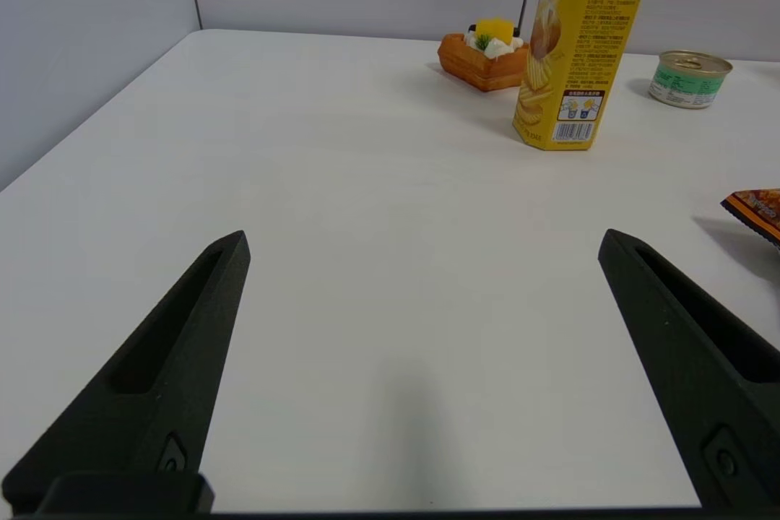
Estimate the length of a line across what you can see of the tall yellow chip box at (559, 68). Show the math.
Real size ~ 6.7 cm
Opposite edges: (526, 61), (614, 80)
Apparent size = sqrt((614 - 526)**2 + (80 - 61)**2) = 90 px
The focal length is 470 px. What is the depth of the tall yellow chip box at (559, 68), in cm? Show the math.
Depth = focal length * real size / apparent size = 470 * 6.7 / 90 = 35.0 cm
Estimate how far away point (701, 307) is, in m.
0.091
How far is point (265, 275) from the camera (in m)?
0.256
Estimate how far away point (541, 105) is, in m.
0.363
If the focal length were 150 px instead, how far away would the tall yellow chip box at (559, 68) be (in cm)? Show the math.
Depth = focal length * real size / apparent size = 150 * 6.7 / 90 = 11.2 cm
